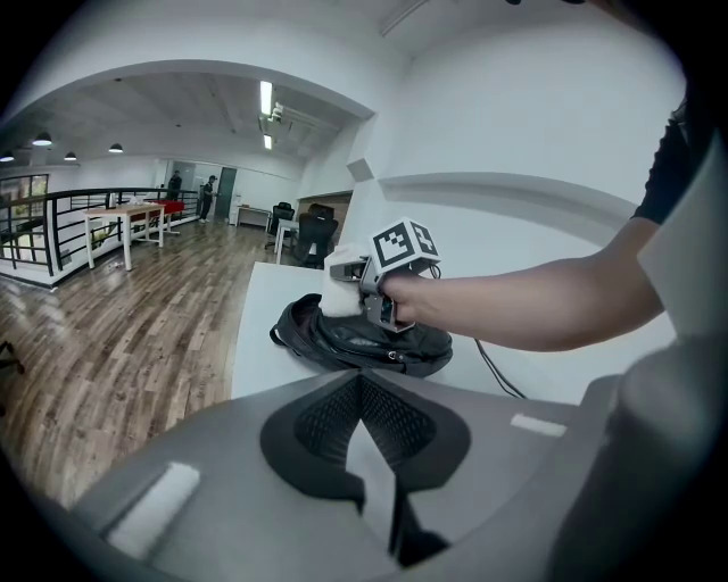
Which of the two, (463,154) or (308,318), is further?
(463,154)

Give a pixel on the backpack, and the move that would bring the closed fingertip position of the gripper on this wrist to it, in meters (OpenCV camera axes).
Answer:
[340, 340], offset (-0.043, 0.038, 0.185)

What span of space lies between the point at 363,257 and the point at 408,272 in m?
0.076

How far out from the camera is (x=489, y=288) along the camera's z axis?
0.170 metres

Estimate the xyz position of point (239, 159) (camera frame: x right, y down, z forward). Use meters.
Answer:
(-3.805, -4.075, 3.967)

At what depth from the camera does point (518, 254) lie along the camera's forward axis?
63.8 centimetres

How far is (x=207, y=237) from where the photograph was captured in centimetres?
310.4

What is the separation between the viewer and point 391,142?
125.6 centimetres

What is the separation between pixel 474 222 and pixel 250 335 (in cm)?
112.0

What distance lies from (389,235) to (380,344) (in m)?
0.185

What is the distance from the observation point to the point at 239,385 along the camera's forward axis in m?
0.212

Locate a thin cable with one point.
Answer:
[497,372]

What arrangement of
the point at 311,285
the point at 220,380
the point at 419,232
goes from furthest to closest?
1. the point at 220,380
2. the point at 311,285
3. the point at 419,232

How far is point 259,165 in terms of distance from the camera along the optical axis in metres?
4.341

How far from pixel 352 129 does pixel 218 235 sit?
376.6cm

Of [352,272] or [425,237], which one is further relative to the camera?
[352,272]

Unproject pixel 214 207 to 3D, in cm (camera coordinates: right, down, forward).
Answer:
(-471.2, -263.5, 424.4)

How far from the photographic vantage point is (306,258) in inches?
86.92

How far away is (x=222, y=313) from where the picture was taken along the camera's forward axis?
1.341m

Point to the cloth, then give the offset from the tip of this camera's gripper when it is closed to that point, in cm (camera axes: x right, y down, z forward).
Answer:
(338,299), offset (-5.0, -3.3, 21.6)
